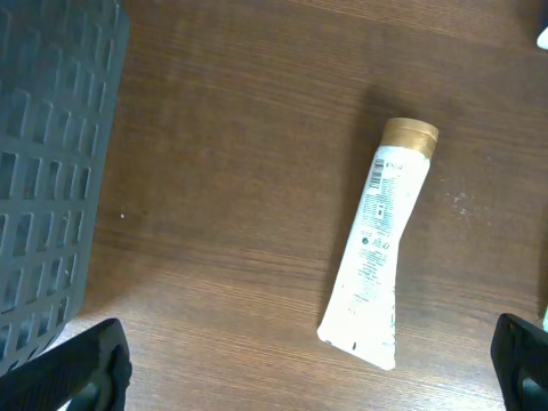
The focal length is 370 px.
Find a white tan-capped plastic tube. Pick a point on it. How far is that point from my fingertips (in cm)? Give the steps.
Where the fingertips would meet: pixel (309, 337), depth: about 9.5 cm
White tan-capped plastic tube: pixel (359, 321), depth: about 32.4 cm
Forward = object depth - fingertip depth = 32.4 - 9.5 = 22.9 cm
Right of the fingertips: about 4.1 cm
Down from the fingertips: about 6.7 cm
Total distance = sqrt(forward^2 + right^2 + down^2) = sqrt(22.9^2 + 4.1^2 + 6.7^2) = 24.2 cm
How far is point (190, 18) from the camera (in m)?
0.356
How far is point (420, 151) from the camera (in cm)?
31.1
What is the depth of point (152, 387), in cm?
35.2
